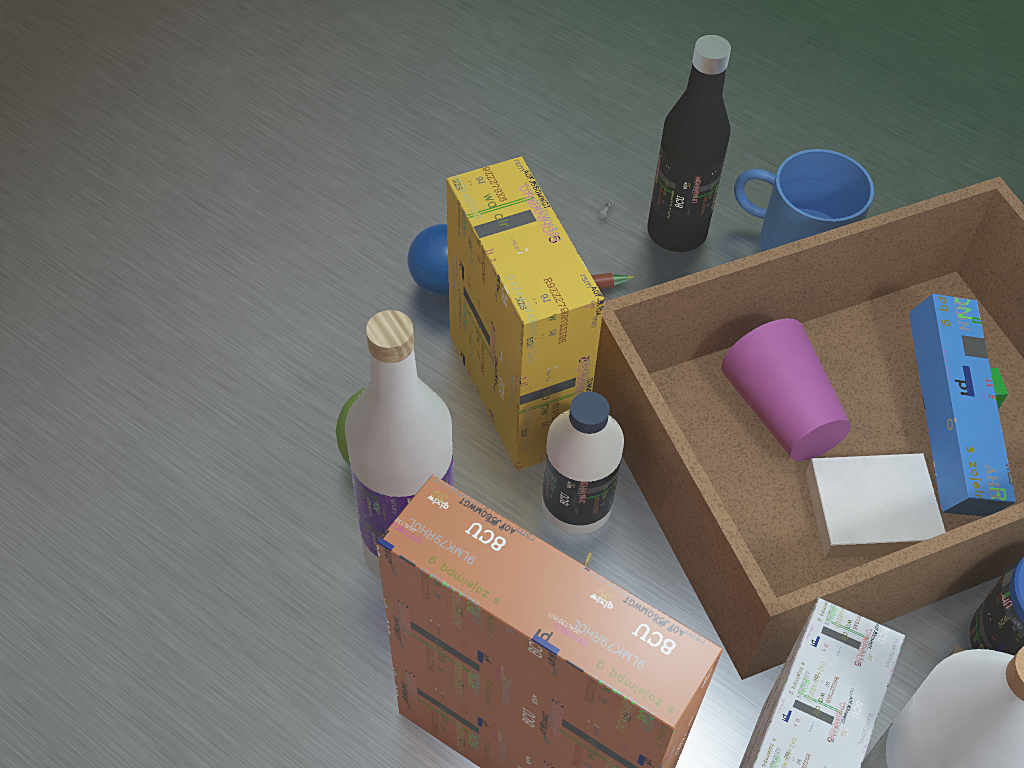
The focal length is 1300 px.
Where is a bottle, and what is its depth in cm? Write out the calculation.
Pixel: (394, 432)
Edges: (348, 449), (451, 434)
Apparent size = √((451 − 348)² + (449 − 434)²) = 104 px
Actual size ≈ 7.3 cm
Distance from the camera = focal length × actual size ÷ apparent size = 1300 × 7.3 ÷ 104 = 91.2 cm
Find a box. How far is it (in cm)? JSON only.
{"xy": [518, 304], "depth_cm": 95.7}
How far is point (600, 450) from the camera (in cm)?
99.9
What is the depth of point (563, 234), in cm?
99.6
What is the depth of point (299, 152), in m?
1.328
